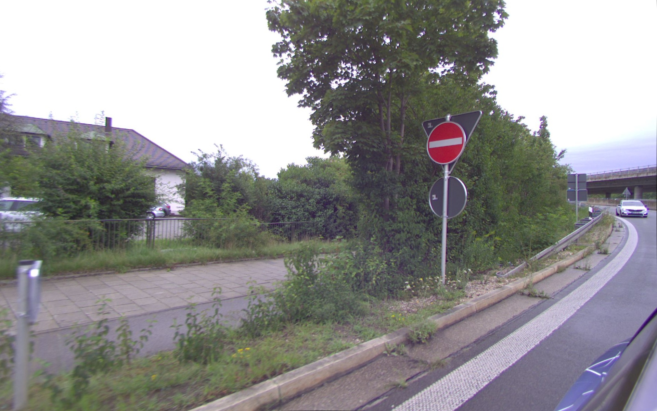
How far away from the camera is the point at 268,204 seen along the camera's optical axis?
13.8 metres

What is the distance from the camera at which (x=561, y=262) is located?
8023mm

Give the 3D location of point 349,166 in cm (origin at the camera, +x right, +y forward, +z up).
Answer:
(44, 604, 59)

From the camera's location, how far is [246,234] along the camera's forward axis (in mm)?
10772

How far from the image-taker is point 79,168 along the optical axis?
26.2ft

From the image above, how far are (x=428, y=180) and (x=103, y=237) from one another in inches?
308

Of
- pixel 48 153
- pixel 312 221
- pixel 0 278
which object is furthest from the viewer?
pixel 312 221

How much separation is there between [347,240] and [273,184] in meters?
10.2

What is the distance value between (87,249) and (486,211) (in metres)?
9.95

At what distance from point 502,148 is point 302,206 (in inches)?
334

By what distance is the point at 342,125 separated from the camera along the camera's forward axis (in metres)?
5.63

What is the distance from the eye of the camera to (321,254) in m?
12.5

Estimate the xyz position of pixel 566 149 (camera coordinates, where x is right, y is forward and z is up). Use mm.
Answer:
(14580, 20422, 2994)

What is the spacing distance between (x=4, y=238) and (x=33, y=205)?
2.83 meters

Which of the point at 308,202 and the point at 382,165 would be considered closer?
the point at 382,165

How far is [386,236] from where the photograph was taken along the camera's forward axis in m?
6.56

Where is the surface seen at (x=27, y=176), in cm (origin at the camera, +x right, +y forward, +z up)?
(-726, 831, 58)

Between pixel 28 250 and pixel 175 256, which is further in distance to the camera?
pixel 175 256

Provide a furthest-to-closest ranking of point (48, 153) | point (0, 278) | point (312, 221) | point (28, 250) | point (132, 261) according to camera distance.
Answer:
point (312, 221)
point (48, 153)
point (132, 261)
point (28, 250)
point (0, 278)

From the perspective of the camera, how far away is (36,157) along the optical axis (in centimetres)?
870

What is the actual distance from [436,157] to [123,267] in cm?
691

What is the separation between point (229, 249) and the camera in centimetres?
1001

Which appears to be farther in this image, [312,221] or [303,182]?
[303,182]
